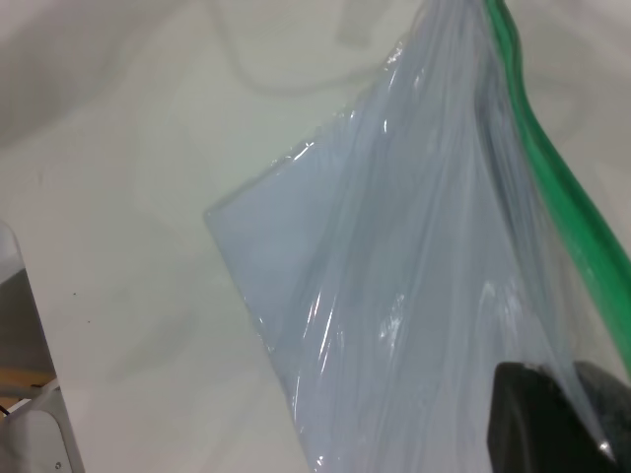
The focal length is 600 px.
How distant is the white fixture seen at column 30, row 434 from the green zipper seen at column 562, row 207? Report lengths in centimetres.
approx 67 centimetres
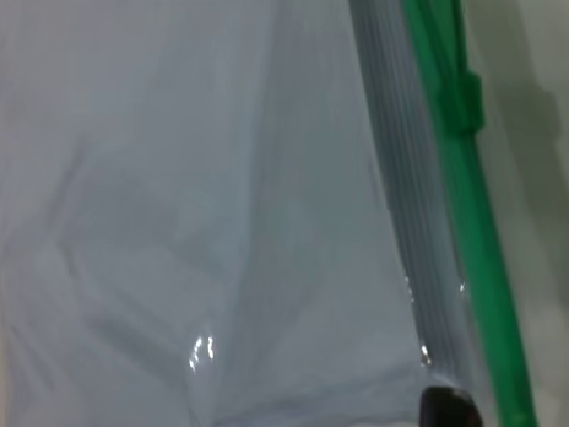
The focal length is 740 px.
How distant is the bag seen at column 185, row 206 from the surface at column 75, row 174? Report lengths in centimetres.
approx 6 centimetres
